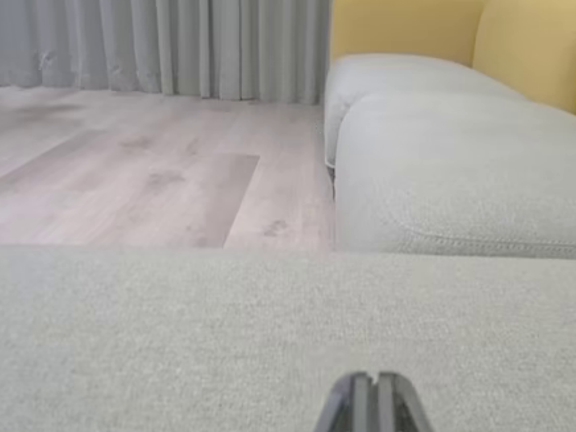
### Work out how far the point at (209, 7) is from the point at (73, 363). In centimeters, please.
360.4 cm

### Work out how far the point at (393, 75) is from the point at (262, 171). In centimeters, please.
55.4 cm

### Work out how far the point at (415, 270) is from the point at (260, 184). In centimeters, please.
169.4 cm

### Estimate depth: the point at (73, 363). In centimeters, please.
31.1 cm

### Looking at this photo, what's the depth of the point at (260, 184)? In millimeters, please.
2122 mm

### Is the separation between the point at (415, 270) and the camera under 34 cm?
no

